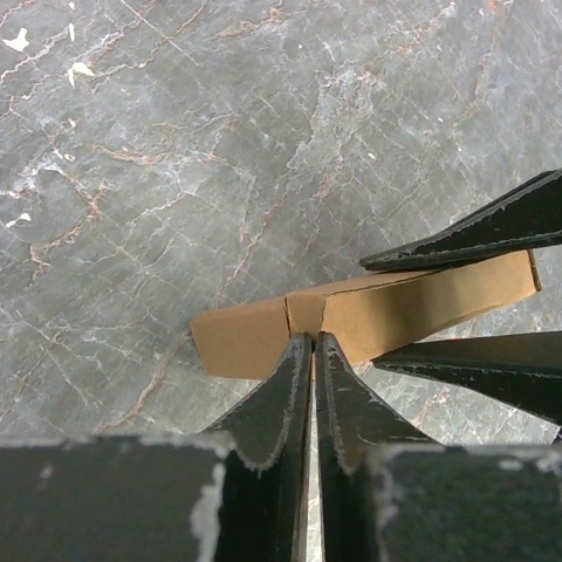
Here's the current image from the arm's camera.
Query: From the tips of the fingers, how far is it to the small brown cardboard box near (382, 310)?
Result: The gap is 3.1 cm.
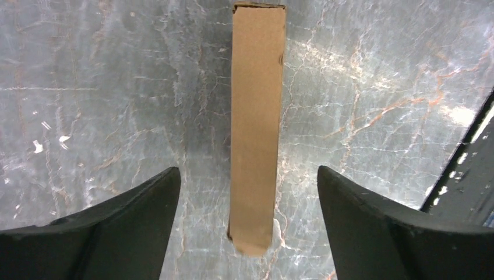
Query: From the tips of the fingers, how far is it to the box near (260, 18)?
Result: The gap is 8.2 cm.
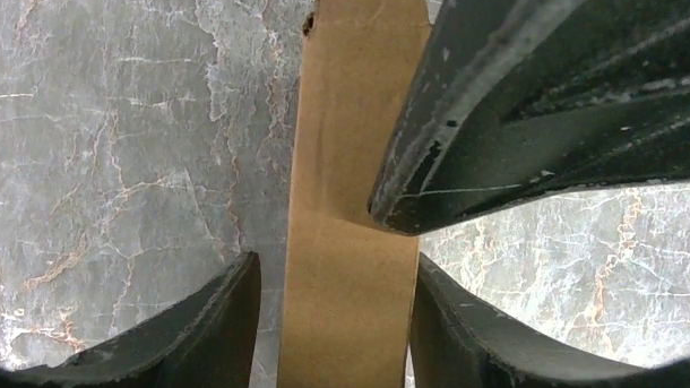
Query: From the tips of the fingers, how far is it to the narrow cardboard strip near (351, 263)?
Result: The gap is 5.5 cm.
